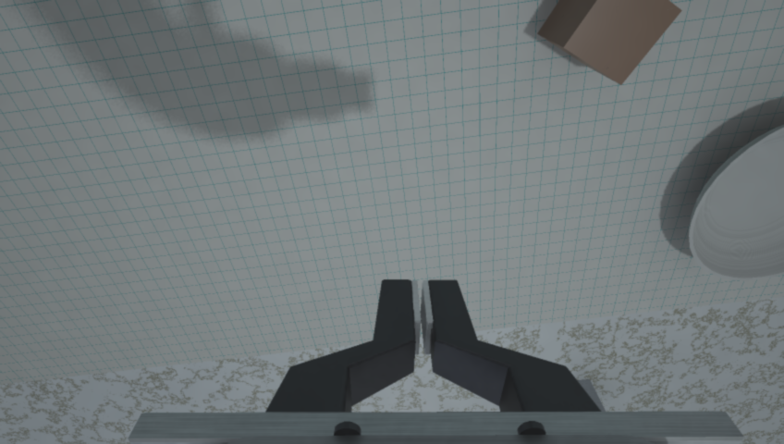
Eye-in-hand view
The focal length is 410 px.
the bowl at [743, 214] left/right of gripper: Right.
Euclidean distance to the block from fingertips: 21.0 centimetres.
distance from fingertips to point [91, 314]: 42.2 centimetres.
